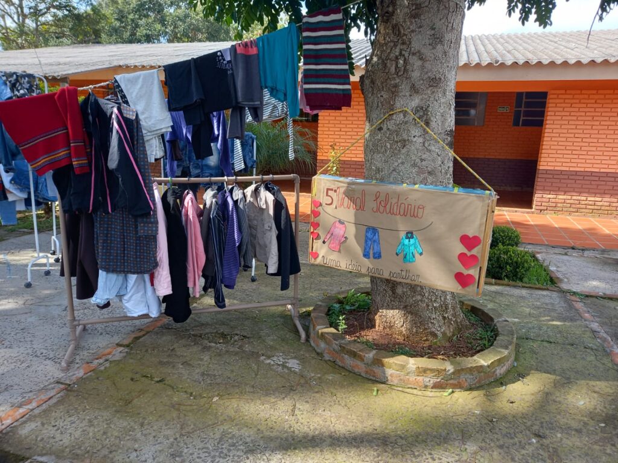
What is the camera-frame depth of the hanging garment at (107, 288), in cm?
337.9
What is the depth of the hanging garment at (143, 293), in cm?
349.2
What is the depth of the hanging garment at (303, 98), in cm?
422.3
